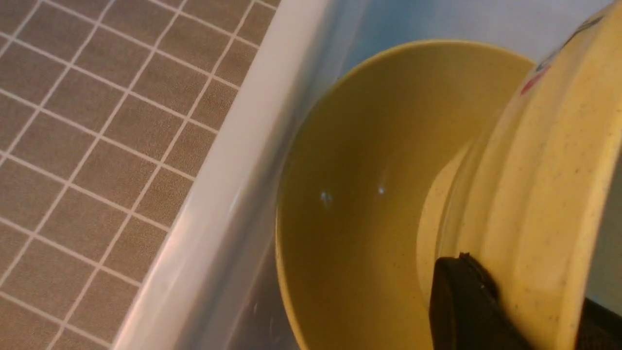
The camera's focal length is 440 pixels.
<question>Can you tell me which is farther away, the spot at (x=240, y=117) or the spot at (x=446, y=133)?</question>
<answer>The spot at (x=446, y=133)</answer>
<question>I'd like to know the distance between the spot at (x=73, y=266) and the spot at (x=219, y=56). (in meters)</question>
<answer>0.183 m</answer>
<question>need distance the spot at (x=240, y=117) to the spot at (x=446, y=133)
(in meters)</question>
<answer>0.148 m</answer>
